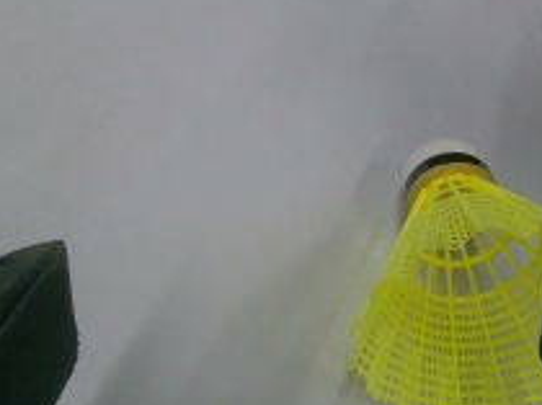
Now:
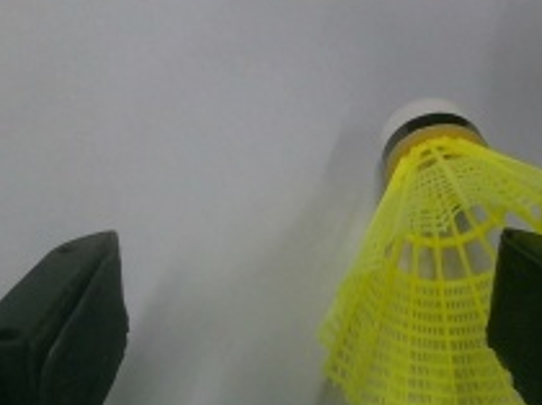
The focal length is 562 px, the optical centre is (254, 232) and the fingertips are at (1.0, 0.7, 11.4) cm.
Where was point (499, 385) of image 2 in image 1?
[496, 389]
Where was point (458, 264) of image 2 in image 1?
[466, 283]
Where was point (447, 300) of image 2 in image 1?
[455, 313]
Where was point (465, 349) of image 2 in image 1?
[469, 356]
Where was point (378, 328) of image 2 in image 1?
[395, 333]
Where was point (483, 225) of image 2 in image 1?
[490, 251]
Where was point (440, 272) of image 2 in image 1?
[450, 289]
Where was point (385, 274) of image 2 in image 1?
[404, 287]
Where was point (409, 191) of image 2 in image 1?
[431, 217]
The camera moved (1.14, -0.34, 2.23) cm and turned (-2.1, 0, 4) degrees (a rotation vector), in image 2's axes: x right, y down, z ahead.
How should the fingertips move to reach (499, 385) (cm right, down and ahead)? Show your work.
Same point in image 1: (496, 389)
Lens distortion: small
Corrected for the turn = (496, 389) rotated by (2.1, 0, -4) degrees = (503, 350)
Shift in y = 350 − 385 = -35 px
Pixels from centre = 350 − 232 = 118 px
Depth = (focal length × move down − pixels from centre × move ahead) / shift = (562 × (-0.34) − 118 × 2.23) / (-35) = (-191.08 − 263.14) / (-35) = -454.22 / (-35) = 13.0 cm
Right of the camera = (x − centre x) × depth / focal length = (499 − 254) × 13.0 / 562 = 5.7 cm
Down from the camera = (y − centre y) × depth / focal length = (385 − 232) × 13.0 / 562 = 3.5 cm
Offset = (right, down, depth) − fingertips = (5.7, 3.5, 13.0) − (1.0, 0.7, 11.4) = (4.7, 2.8, 1.6) cm
Is that point where the fingertips would close? no
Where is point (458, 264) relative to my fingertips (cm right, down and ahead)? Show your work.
Same point in image 1: (466, 283)
Lens distortion: small
Corrected for the turn = (466, 283) rotated by (2.1, 0, -4) degrees = (468, 247)
Shift in y = 247 − 264 = -17 px
Pixels from centre = 247 − 232 = 15 px
Depth = (focal length × move down − pixels from centre × move ahead) / shift = (562 × (-0.34) − 15 × 2.23) / (-17) = (-191.08 − 33.45) / (-17) = -224.53 / (-17) = 13.2 cm
Right of the camera = (x − centre x) × depth / focal length = (458 − 254) × 13.2 / 562 = 4.8 cm
Down from the camera = (y − centre y) × depth / focal length = (264 − 232) × 13.2 / 562 = 0.8 cm
Offset = (right, down, depth) − fingertips = (4.8, 0.8, 13.2) − (1.0, 0.7, 11.4) = (3.8, 0.1, 1.8) cm
Is that point where the fingertips would close? no
